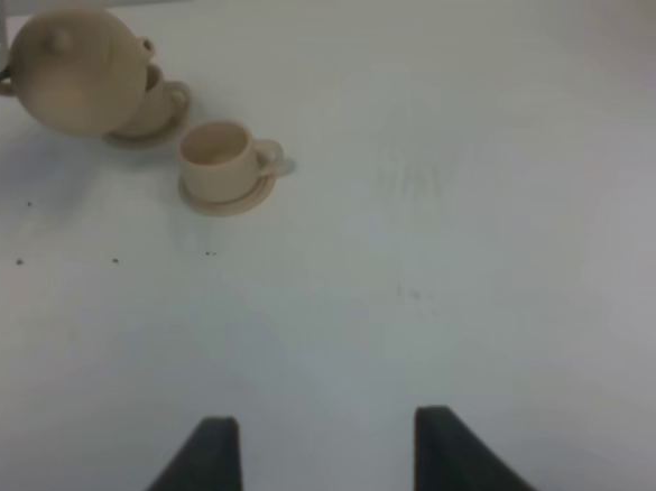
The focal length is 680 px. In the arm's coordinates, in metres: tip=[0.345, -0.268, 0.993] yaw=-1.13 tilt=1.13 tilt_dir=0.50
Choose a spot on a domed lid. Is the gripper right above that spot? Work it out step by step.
Domed lid: pixel (79, 62)
Spot straight below the gripper: below the picture
Error right in the picture ≈ -0.149 m
Error up in the picture ≈ 0.340 m
Picture right, in the arm's axes = (cos(yaw), sin(yaw)) = (cos(-1.13), sin(-1.13)) = (0.427, -0.904)
Picture up, in the arm's axes = (-sin(yaw), cos(yaw)) = (0.904, 0.427)
Move = error right · picture right + error up · picture up = -0.149 · (0.427, -0.904) + 0.340 · (0.904, 0.427) = (0.244, 0.280) m
Goal = tip + move = (0.345, -0.268) + (0.244, 0.280) = (0.589, 0.012) m
Length of the move = √(0.244² + 0.280²) = 0.371 m
Lined up (within 0.02 m)? 0.371 ≥ 0.02, so no
